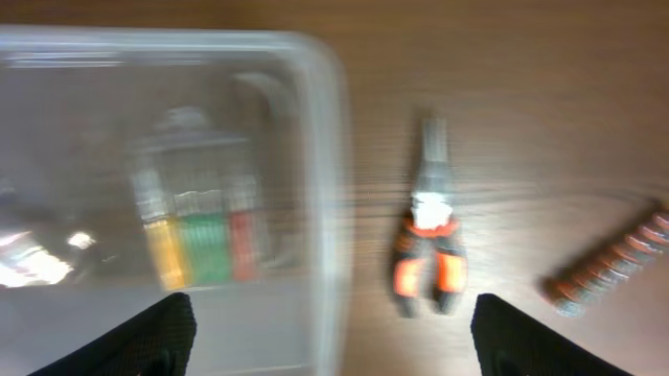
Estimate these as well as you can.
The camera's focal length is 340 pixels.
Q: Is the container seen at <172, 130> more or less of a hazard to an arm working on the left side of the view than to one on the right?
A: more
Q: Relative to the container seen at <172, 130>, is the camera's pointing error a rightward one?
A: yes
